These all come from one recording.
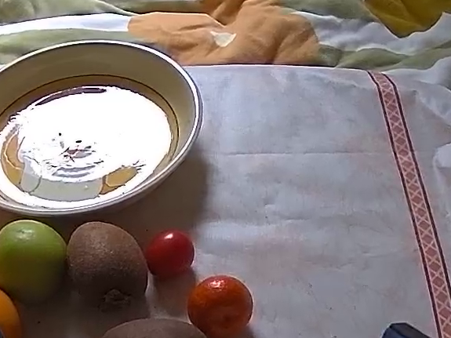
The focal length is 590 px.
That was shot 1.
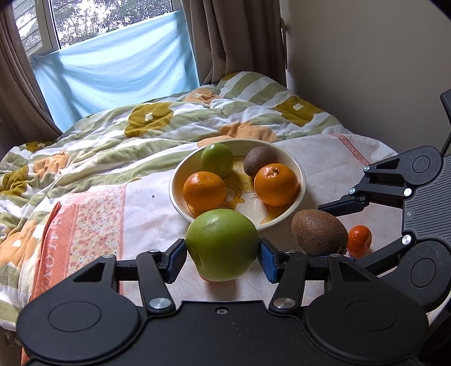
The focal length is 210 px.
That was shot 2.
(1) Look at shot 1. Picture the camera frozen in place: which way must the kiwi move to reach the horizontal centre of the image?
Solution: right
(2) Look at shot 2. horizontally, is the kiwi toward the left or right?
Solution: right
